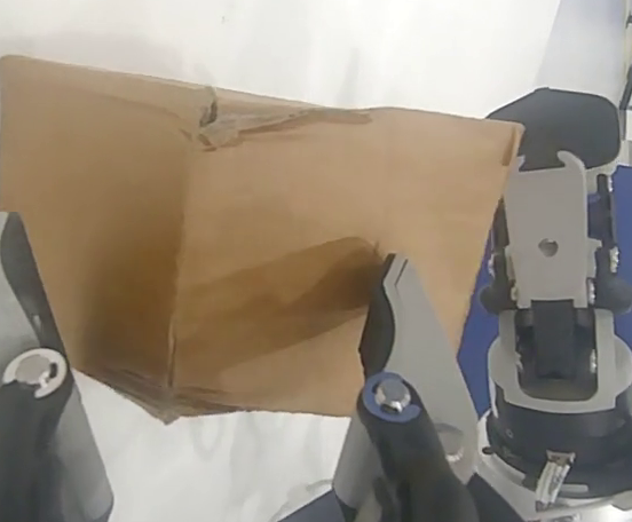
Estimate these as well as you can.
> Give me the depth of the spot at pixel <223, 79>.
0.223 m
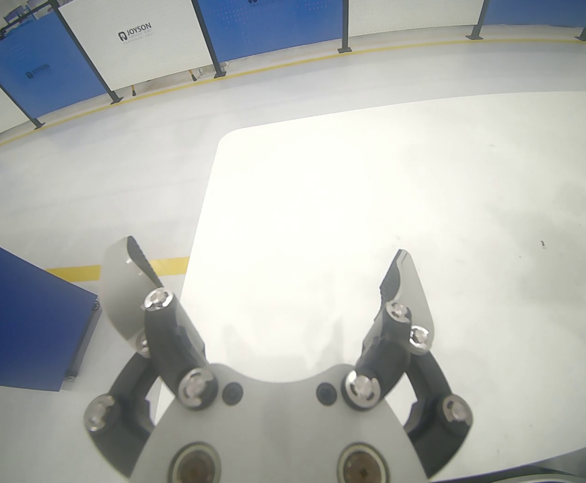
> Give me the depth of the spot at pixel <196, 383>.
0.055 m
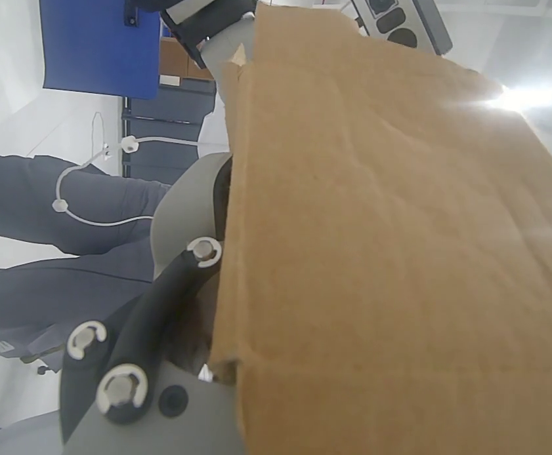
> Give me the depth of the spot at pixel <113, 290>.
0.601 m
